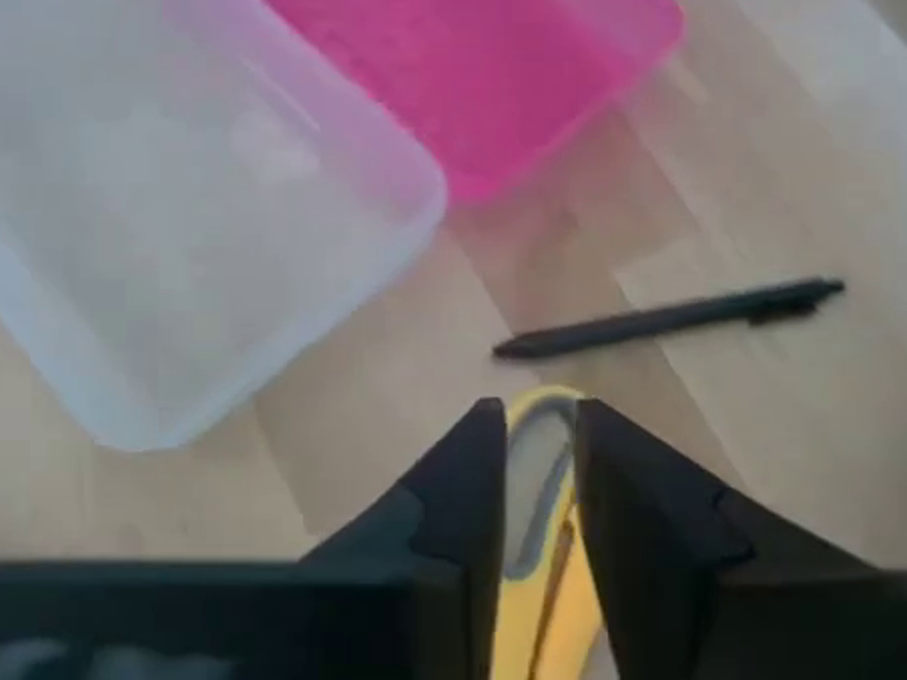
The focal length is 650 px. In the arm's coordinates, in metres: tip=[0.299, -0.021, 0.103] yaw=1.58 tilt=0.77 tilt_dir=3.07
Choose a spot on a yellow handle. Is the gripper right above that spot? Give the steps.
Yellow handle: pixel (538, 500)
Where the gripper would land: (481, 513)
Error right in the picture ~ 0.020 m
Error up in the picture ~ 0.005 m
Picture right, in the arm's axes = (cos(yaw), sin(yaw)) = (cos(1.58), sin(1.58)) = (-0.009, 1.000)
Picture up, in the arm's axes = (-sin(yaw), cos(yaw)) = (-1.000, -0.009)
Move = error right * picture right + error up * picture up = 0.020 * (-0.009, 1.000) + 0.005 * (-1.000, -0.009) = (-0.005, 0.020) m
New position = tip + move = (0.299, -0.021) + (-0.005, 0.020) = (0.294, -0.001) m
Length of the move = sqrt((-0.005)**2 + 0.020**2) = 0.021 m
Lined up (within 0.02 m)? 0.021 >= 0.02, so no
